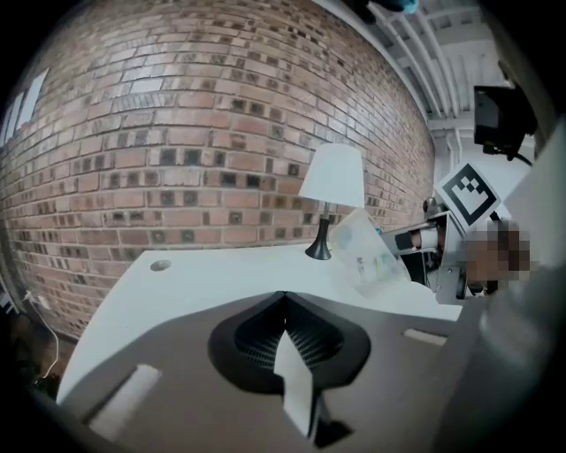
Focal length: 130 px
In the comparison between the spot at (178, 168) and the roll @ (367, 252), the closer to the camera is the roll @ (367, 252).
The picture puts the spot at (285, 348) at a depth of one hundred fifty-two millimetres.
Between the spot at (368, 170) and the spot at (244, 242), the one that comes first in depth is the spot at (244, 242).
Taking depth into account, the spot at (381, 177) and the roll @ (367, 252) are eight hundred fifty-one millimetres apart.
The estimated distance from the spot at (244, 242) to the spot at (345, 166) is three hundred eighty-nine millimetres.
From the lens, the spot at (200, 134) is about three hundred millimetres away.
